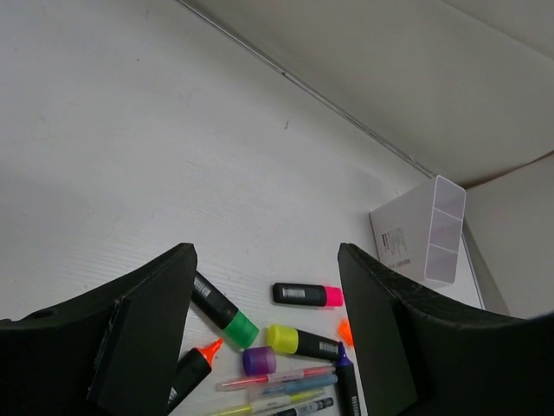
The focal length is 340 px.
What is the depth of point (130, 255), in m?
0.312
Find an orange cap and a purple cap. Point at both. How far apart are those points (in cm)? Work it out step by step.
Orange cap: pixel (343, 329), depth ≈ 43.6 cm
Purple cap: pixel (258, 360), depth ≈ 33.6 cm
Offset in the image plane ≈ 10.3 cm
Depth offset = 43.6 − 33.6 = 10.0 cm
Total distance = √(offset in the image plane² + depth offset²) = √(10.3² + 10.0²) = 14.4 cm
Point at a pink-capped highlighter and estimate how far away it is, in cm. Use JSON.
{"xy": [289, 294], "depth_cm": 39.7}
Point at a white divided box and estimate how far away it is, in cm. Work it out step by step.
Pixel: (418, 225)
Edges: (371, 222), (460, 234)
Size in pixels = √((460 − 371)² + (234 − 222)²) = 90 px
True size ≈ 14.4 cm
Distance from the camera = focal length × true size / size in pixels = 340 × 14.4 / 90 = 54.4 cm
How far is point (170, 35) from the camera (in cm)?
46.7
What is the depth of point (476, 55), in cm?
59.4
